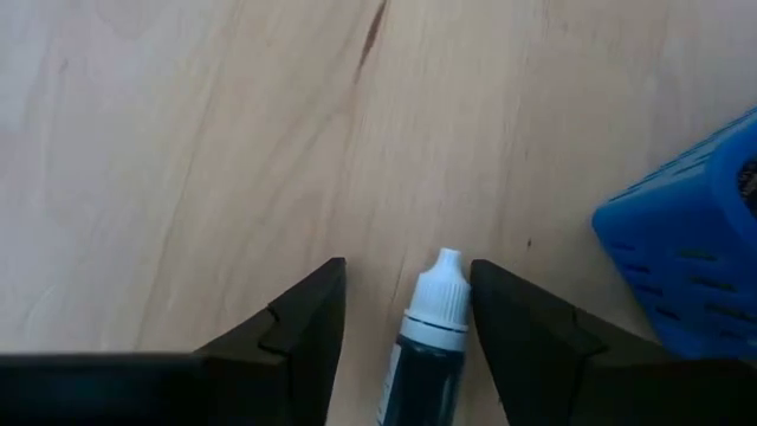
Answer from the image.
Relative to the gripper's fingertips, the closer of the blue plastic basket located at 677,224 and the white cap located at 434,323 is the white cap.
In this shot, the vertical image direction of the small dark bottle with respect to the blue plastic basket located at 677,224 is down.
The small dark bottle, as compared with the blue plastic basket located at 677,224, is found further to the left in the image.
